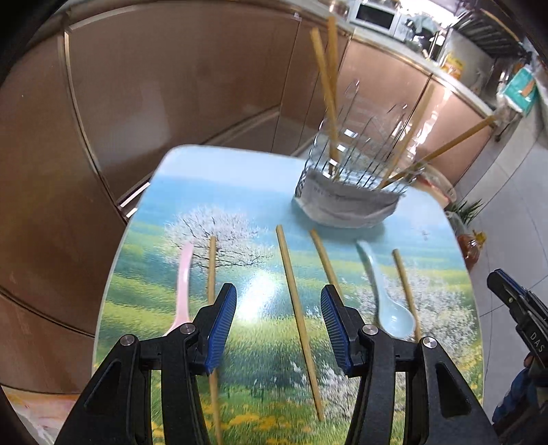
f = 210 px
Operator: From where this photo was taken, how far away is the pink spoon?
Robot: 193 millimeters
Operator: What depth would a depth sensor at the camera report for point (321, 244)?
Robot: 264 millimeters
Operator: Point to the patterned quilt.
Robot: not found
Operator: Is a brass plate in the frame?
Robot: no
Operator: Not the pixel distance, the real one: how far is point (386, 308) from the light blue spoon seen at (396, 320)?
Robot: 21 millimeters
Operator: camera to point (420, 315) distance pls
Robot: 230 millimeters
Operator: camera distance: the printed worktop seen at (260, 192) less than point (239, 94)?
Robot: yes
